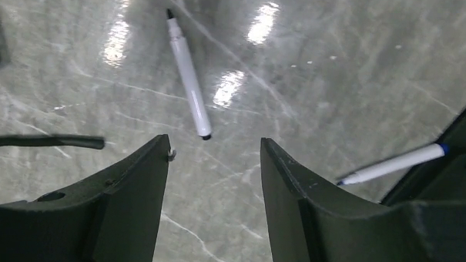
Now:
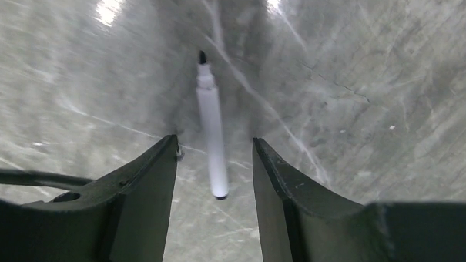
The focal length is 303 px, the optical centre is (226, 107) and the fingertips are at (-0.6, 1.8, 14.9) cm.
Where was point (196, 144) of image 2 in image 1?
[178, 92]
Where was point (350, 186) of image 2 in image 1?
[314, 119]
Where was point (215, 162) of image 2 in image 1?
[196, 107]
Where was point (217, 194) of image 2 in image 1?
[202, 134]
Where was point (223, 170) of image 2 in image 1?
[204, 114]
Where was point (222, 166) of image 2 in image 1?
[202, 110]
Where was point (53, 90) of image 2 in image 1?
[65, 58]
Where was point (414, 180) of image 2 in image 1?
[368, 107]
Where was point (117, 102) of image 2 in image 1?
[113, 62]
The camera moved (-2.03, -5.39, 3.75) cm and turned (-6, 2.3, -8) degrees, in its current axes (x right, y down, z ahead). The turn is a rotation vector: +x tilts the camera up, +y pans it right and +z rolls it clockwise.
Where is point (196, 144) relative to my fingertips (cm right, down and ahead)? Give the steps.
In image 1: (178, 92)
Lens distortion: small
With the camera's turn undone = (178, 92) rotated by (6, -2.3, 8) degrees = (170, 52)
Disparity in y = 52 − 144 = -92 px
Pixels from centre = 52 − 107 = -55 px
Depth = (focal length × move down − pixels from centre × move ahead) ÷ disparity = (303 × (-5.39) − (-55) × 3.75) ÷ (-92) = (-1633.17 − (-206.25)) ÷ (-92) = -1426.92 ÷ (-92) = 15.5 cm
Right of the camera = (x − centre x) × depth ÷ focal length = (196 − 226) × 15.5 ÷ 303 = -1.5 cm
Down from the camera = (y − centre y) × depth ÷ focal length = (144 − 107) × 15.5 ÷ 303 = 1.9 cm
From the fingertips = (right, down, depth) − fingertips = (-1.5, 1.9, 15.5) − (-0.6, 1.8, 14.9) = (-0.9, 0.1, 0.6) cm
Would closing now pinch that exact spot? yes
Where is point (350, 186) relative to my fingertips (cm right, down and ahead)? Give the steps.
In image 1: (314, 119)
Lens distortion: small
With the camera's turn undone = (314, 119) rotated by (6, -2.3, 8) degrees = (301, 99)
Disparity in y = 99 − 186 = -87 px
Pixels from centre = 99 − 107 = -8 px
Depth = (focal length × move down − pixels from centre × move ahead) ÷ disparity = (303 × (-5.39) − (-8) × 3.75) ÷ (-87) = (-1633.17 − (-30)) ÷ (-87) = -1603.17 ÷ (-87) = 18.4 cm
Right of the camera = (x − centre x) × depth ÷ focal length = (350 − 226) × 18.4 ÷ 303 = 7.5 cm
Down from the camera = (y − centre y) × depth ÷ focal length = (186 − 107) × 18.4 ÷ 303 = 4.8 cm
From the fingertips = (right, down, depth) − fingertips = (7.5, 4.8, 18.4) − (-0.6, 1.8, 14.9) = (8.1, 3.0, 3.5) cm
Would closing now pinch that exact spot? no
